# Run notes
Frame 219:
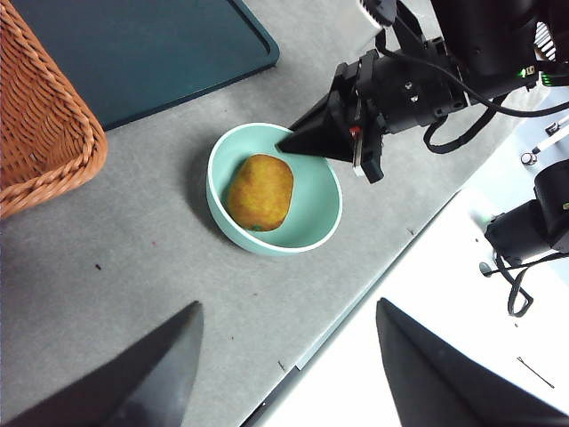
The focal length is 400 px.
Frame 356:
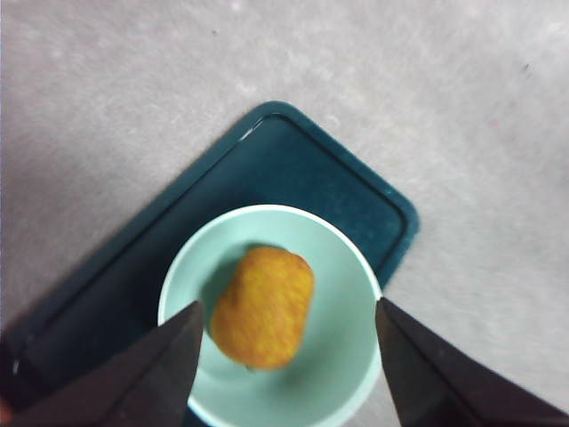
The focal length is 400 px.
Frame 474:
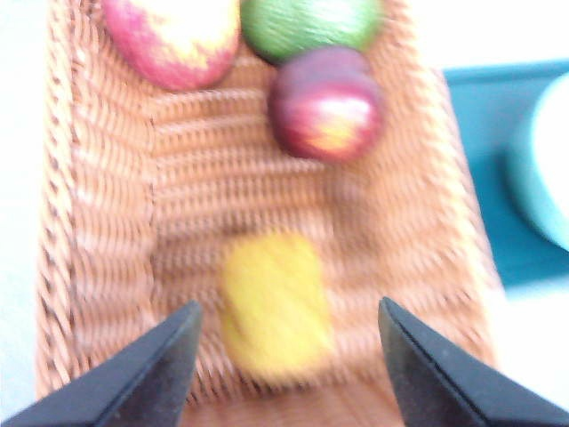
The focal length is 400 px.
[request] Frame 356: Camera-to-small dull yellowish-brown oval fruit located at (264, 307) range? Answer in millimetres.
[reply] approx. 224 mm
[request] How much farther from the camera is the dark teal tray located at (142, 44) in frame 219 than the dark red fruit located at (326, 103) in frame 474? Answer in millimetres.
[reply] 192 mm
